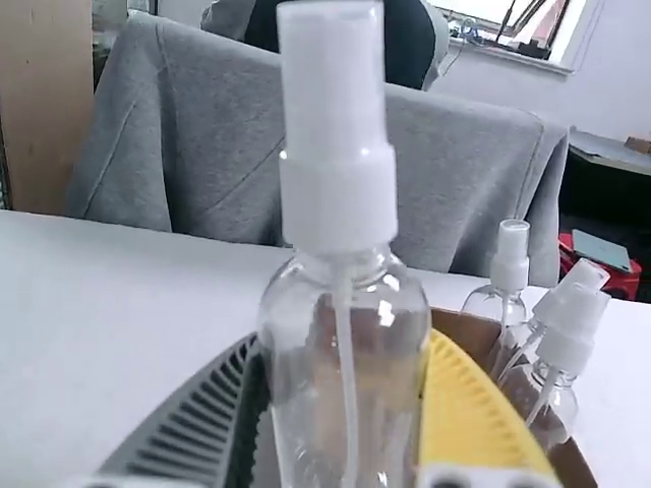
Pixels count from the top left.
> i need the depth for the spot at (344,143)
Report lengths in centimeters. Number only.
7.8
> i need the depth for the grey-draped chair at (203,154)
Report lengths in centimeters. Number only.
34.0
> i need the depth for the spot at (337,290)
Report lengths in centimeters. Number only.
8.7
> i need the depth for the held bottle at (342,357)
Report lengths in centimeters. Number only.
8.8
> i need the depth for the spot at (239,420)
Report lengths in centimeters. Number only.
8.8
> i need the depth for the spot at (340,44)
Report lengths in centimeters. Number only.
7.2
